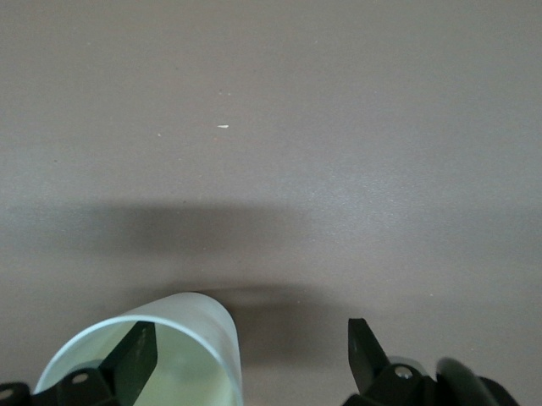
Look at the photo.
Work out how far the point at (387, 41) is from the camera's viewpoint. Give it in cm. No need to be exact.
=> 20 cm
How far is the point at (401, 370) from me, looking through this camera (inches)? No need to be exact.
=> 4 in
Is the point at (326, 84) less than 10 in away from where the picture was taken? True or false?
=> true
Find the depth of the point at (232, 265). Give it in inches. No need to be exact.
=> 8 in
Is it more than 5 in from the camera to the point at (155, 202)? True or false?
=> true
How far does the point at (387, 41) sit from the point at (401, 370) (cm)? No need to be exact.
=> 18 cm
